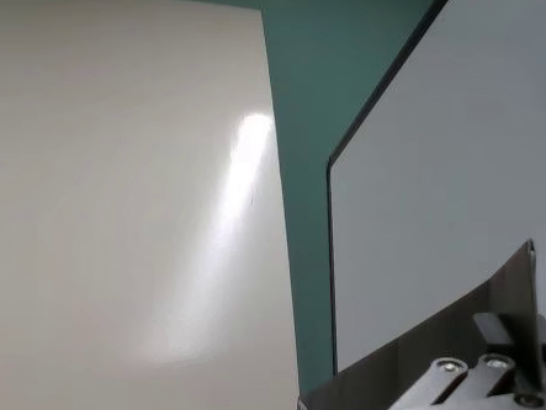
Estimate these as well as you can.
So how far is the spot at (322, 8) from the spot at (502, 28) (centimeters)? 149.7 cm
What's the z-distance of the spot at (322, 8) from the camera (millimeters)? 2002 mm
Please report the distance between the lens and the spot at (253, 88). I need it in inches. 67.6 in
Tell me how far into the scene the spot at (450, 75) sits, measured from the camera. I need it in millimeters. 636 mm
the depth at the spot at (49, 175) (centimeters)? 142.0 cm
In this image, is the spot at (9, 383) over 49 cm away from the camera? Yes
